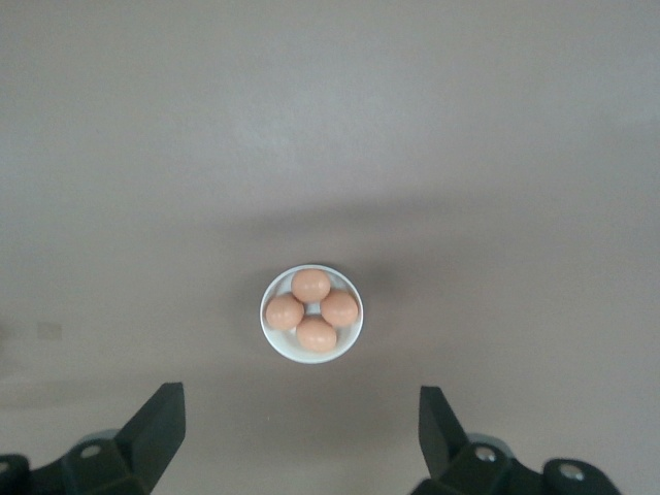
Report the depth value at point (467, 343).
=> Roughly 519 mm.
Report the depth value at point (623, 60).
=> Roughly 459 mm.
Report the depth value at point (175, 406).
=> Roughly 142 mm.
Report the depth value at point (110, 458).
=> Roughly 104 mm.
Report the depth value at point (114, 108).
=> Roughly 458 mm.
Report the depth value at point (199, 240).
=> Roughly 488 mm.
